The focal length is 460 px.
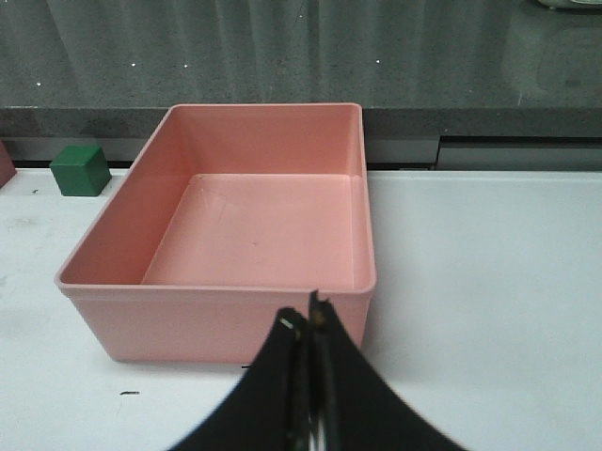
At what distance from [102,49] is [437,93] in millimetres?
555

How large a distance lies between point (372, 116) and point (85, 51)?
513 mm

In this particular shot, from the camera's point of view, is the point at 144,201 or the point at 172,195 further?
the point at 172,195

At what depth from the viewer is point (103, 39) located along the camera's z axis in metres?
0.827

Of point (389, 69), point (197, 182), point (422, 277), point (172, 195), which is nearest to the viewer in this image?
point (422, 277)

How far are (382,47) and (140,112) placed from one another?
39.0cm

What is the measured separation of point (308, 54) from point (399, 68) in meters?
0.151

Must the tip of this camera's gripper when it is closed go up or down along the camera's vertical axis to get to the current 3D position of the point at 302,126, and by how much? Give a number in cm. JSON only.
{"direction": "up", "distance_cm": 14.3}

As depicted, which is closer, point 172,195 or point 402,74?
point 172,195

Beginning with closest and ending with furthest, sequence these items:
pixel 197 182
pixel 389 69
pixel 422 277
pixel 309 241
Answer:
pixel 422 277, pixel 309 241, pixel 197 182, pixel 389 69

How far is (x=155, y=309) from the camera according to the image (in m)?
0.353

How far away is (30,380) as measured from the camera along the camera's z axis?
400mm

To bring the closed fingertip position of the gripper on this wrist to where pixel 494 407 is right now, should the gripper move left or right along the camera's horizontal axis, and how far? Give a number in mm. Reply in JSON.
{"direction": "right", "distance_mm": 149}

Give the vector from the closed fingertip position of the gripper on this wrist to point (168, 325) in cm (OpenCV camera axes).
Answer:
(-10.4, 5.5, 24.9)

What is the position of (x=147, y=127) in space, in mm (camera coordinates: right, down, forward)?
(-200, -116, 618)

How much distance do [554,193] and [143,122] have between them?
1.737ft

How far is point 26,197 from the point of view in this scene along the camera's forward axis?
61.7 cm

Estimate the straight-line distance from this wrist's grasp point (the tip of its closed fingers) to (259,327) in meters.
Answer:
0.251

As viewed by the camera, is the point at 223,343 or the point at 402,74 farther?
the point at 402,74

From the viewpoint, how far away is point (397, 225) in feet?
1.769

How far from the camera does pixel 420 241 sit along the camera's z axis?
0.516 m

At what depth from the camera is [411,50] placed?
0.729 metres

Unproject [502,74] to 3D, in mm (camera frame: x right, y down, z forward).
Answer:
(280, -192, 639)

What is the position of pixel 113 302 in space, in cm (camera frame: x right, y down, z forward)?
(-13.9, 6.6, 35.0)

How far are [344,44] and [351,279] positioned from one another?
452mm

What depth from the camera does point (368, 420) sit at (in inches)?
2.67

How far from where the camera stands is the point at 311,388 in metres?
0.097
